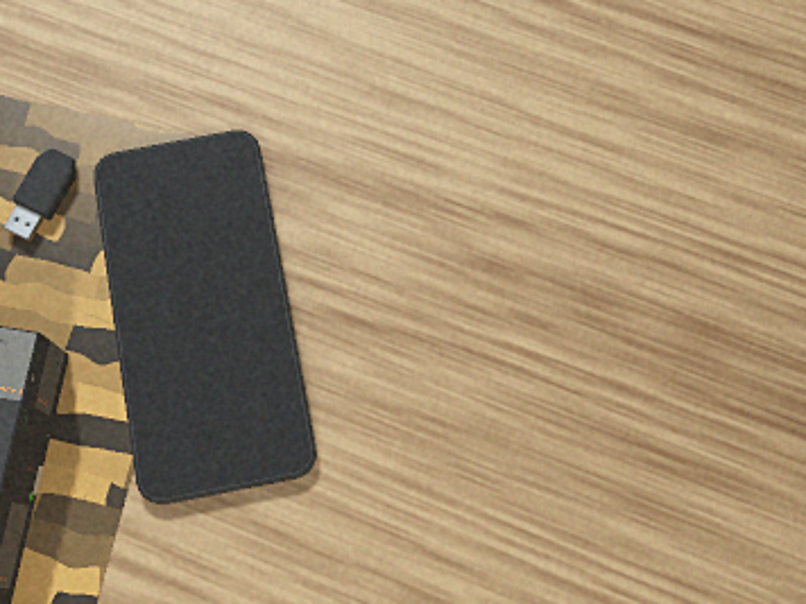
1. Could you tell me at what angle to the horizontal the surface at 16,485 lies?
90 degrees
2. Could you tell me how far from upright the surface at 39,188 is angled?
90 degrees
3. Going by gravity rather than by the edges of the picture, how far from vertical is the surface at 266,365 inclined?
90 degrees
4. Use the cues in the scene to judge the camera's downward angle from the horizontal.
77 degrees
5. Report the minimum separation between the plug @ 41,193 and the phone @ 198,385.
8 millimeters
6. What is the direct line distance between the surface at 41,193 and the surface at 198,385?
105 millimeters
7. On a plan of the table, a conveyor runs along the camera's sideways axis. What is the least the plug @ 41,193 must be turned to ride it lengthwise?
65 degrees
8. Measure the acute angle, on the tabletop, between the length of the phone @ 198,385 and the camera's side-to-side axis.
78 degrees
